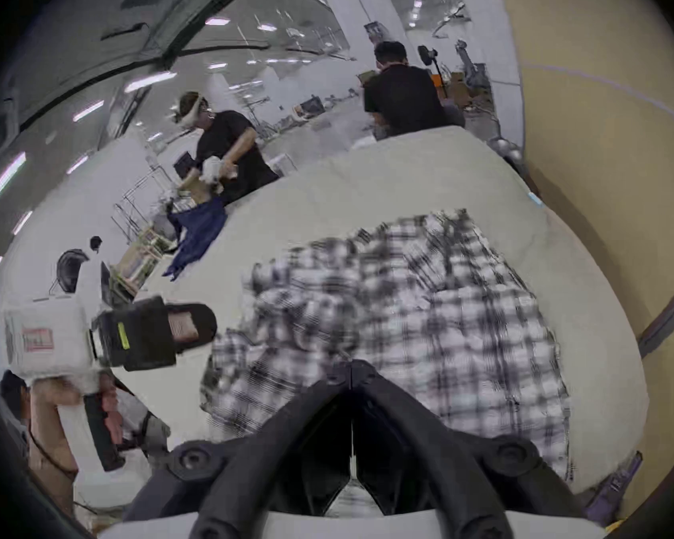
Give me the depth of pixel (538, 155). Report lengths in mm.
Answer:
Pixel (538, 155) sits about 641 mm away.
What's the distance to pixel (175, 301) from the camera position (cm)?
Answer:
I'd say 71.4 cm.
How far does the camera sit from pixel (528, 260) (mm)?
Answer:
I'd estimate 272 mm.
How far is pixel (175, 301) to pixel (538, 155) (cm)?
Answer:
They're about 162.1 cm apart.
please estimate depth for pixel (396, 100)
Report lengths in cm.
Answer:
Its depth is about 103.1 cm.
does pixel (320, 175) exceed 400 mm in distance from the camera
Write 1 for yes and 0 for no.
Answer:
1
